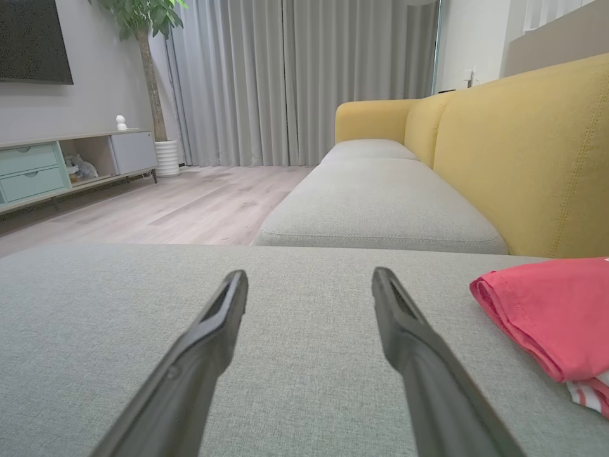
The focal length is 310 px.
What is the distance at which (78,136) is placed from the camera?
7.362 feet

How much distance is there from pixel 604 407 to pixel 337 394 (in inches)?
7.22

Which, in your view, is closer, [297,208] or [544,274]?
[544,274]

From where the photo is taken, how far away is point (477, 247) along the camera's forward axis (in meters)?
0.62

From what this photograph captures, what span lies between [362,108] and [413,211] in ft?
7.45

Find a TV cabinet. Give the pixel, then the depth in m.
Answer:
[7, 178], 1.741 m

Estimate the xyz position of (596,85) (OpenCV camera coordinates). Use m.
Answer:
(0.466, -0.229, 0.493)

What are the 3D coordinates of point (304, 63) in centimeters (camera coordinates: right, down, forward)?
(-0.3, -178.0, 350.1)

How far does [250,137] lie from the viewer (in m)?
3.85

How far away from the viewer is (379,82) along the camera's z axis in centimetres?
342.9

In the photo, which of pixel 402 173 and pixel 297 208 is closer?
pixel 297 208

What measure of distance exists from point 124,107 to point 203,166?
1142mm

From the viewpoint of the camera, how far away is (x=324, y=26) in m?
3.36

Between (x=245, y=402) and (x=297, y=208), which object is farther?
(x=297, y=208)

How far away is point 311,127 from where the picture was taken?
145.42 inches

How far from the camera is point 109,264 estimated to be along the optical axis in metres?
0.45

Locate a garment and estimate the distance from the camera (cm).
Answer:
(604,317), 23.3 cm

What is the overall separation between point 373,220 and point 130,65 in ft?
11.21

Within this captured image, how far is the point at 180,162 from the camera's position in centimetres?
409.9
